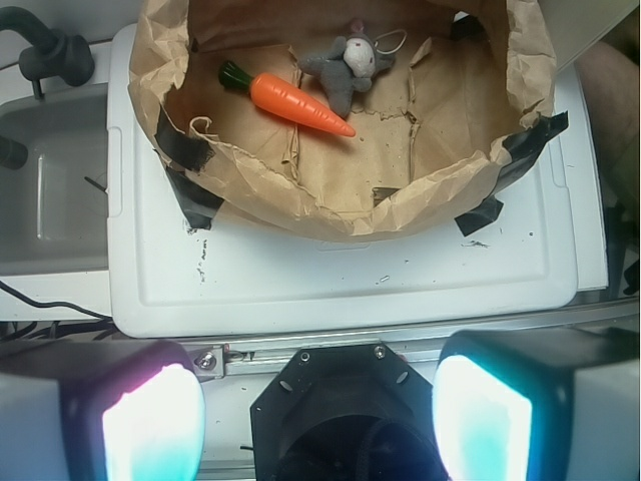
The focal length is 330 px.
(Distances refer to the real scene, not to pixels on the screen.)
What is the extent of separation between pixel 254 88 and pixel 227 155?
0.459ft

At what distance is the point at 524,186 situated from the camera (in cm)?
28.6

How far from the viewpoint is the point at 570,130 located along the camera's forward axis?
0.29m

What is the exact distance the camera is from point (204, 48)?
0.948 ft

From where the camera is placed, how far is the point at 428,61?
28.6cm

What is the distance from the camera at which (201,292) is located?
28.3 cm

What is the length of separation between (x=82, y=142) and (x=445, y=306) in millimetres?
423

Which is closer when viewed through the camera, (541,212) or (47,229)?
(541,212)

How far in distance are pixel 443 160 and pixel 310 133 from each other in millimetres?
118

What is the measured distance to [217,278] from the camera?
0.929 ft

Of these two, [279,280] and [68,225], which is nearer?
[279,280]

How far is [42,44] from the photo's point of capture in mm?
263

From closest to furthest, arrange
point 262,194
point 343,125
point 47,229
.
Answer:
point 262,194 → point 343,125 → point 47,229

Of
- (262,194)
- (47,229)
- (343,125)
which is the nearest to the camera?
(262,194)

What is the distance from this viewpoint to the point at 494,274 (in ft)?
0.92

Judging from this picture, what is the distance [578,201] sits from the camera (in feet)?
0.93

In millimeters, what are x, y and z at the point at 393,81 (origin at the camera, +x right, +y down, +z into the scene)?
(80, -147, 292)

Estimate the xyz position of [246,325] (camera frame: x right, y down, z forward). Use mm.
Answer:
(-49, 68, 280)

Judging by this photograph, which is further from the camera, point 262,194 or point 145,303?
point 145,303

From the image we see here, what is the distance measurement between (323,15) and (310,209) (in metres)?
0.22

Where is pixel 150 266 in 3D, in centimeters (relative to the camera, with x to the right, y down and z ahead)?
(-13.4, 1.8, 28.5)

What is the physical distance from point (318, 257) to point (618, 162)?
30.4 centimetres

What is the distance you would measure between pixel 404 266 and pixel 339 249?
0.189ft
